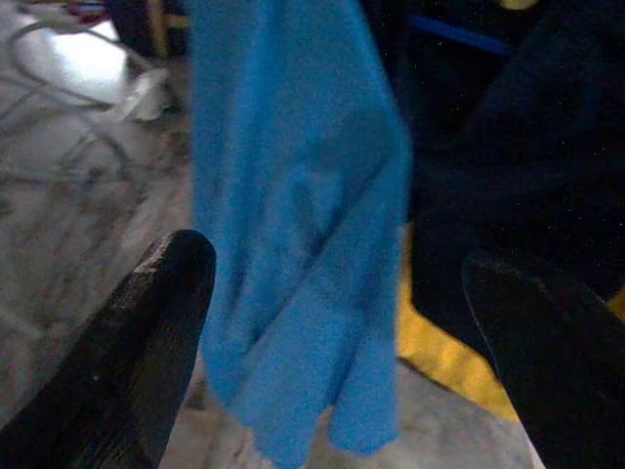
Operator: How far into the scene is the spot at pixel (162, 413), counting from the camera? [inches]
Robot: 2.8 in
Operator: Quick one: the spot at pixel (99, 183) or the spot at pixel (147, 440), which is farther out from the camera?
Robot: the spot at pixel (99, 183)
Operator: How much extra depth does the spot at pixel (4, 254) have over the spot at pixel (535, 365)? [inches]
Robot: 30.1 in
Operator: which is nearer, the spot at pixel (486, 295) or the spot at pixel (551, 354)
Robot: the spot at pixel (551, 354)
